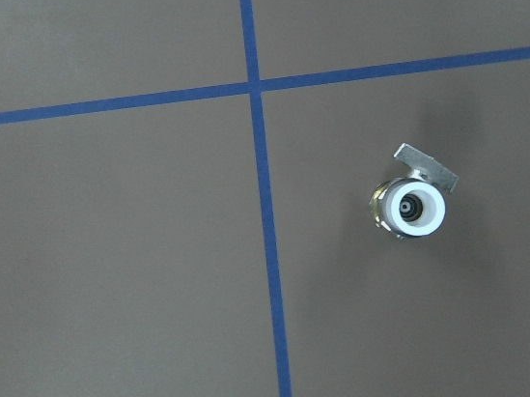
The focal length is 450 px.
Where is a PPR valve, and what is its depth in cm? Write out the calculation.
Location: (407, 206)
Edge pixels: (386, 182), (444, 213)
Size in pixels = sqrt((444 - 386)**2 + (213 - 182)**2) = 66 px
Actual size ~ 4.1 cm
Depth = focal length * actual size / size in pixels = 450 * 4.1 / 66 = 28.0 cm
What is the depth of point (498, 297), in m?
0.37
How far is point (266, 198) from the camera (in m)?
0.38
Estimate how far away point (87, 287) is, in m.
0.38
